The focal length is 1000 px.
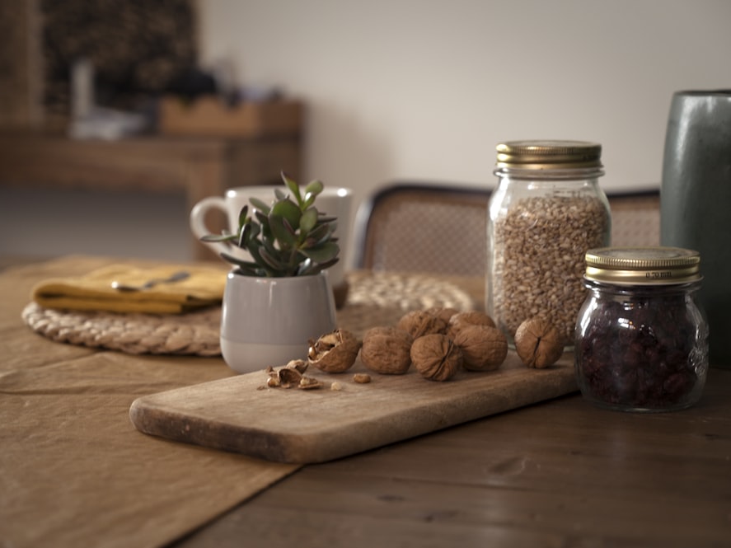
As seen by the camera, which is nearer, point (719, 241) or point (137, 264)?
point (719, 241)

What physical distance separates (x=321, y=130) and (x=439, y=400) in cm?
235

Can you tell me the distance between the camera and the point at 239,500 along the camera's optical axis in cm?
61

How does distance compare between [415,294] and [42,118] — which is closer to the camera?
[415,294]

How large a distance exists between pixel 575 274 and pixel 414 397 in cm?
23

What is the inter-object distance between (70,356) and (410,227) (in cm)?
94

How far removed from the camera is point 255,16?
3086mm

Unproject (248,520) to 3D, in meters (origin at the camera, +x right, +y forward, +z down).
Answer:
(-0.07, 0.59, 0.14)

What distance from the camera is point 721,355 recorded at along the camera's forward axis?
0.96 meters

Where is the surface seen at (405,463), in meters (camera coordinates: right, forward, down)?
(0.03, 0.69, 0.13)

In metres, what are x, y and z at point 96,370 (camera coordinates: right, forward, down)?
(-0.25, 0.93, 0.09)

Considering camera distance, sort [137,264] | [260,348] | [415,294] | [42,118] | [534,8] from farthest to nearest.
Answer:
[42,118] > [534,8] > [137,264] > [415,294] > [260,348]

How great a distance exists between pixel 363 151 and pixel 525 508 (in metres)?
2.47

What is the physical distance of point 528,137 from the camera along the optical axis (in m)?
2.81

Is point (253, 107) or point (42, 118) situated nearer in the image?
point (253, 107)

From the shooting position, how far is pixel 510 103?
282 cm

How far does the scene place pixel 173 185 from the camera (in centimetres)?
274

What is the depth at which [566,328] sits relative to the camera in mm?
920

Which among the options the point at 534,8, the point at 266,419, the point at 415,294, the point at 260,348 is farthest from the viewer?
the point at 534,8

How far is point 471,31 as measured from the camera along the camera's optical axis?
2.84 metres

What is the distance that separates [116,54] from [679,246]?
2.65 metres

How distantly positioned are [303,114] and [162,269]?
175 centimetres

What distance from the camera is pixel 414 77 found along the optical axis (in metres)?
2.93
